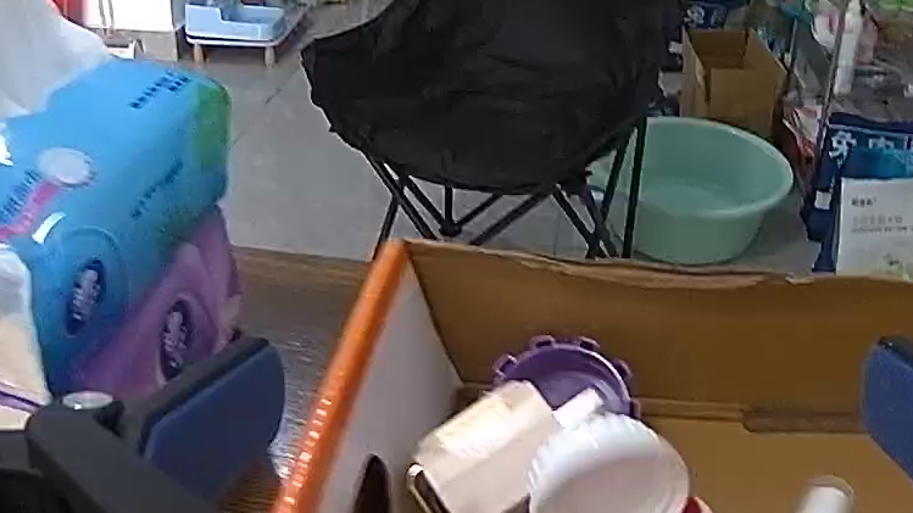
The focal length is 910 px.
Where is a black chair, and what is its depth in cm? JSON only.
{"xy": [495, 50], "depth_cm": 156.2}
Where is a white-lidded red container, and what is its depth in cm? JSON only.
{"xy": [606, 486], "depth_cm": 21.2}
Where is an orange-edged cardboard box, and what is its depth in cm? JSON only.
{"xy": [532, 275], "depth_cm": 31.3}
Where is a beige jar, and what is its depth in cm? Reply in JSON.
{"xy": [480, 461], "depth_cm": 25.0}
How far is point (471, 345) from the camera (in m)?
0.327
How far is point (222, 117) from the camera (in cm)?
32.2
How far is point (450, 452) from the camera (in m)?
0.253
